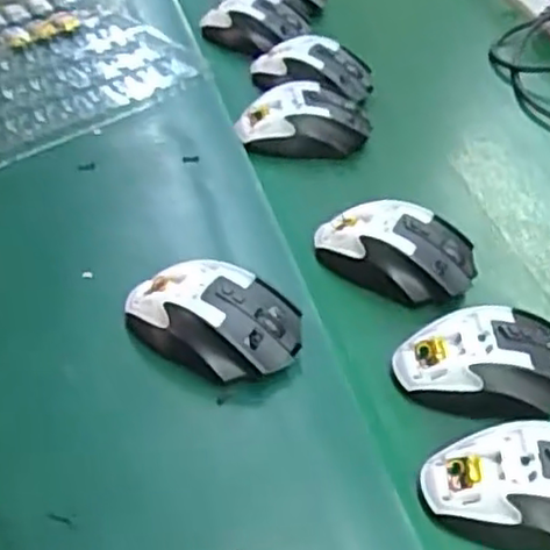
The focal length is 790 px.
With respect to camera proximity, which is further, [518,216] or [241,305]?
[518,216]

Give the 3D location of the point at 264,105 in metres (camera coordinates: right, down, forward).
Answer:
(-0.010, -0.147, 0.722)

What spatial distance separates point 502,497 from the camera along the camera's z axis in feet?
1.36

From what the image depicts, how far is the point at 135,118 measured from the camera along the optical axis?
725 millimetres

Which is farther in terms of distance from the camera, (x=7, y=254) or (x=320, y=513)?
(x=7, y=254)

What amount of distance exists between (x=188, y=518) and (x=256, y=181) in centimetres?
35.1

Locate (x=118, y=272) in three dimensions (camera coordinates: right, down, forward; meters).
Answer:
(-0.111, -0.001, 0.556)

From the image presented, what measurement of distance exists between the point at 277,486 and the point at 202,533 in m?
0.05

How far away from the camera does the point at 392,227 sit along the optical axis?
0.58m

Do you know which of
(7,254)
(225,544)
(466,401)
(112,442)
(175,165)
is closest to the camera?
(225,544)

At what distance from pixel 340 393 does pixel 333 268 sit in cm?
12.1

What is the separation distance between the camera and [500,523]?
1.352 ft

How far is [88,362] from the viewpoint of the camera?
19.22 inches

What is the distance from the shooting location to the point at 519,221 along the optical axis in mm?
668

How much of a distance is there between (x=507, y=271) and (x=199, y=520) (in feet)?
1.07

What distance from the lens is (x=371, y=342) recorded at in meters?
0.55

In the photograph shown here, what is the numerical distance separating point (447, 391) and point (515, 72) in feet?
1.54

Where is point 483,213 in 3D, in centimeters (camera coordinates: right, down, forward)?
(17.1, -4.8, 67.0)

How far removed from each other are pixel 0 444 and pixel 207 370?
0.427 ft

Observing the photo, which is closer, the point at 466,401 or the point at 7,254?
the point at 466,401

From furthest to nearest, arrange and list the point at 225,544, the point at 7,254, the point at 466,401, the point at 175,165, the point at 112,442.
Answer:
1. the point at 175,165
2. the point at 7,254
3. the point at 466,401
4. the point at 112,442
5. the point at 225,544

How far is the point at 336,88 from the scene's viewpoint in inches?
30.00

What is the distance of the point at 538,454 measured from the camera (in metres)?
0.43
